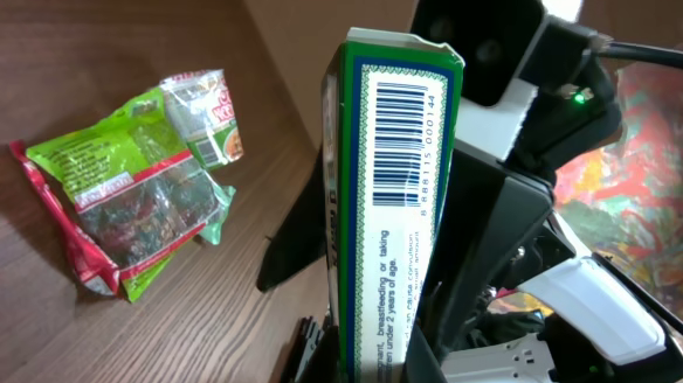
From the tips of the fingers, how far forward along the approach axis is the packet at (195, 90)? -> 36.3 centimetres
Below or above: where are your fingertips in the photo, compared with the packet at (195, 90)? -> Below
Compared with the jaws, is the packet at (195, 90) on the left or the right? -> Left
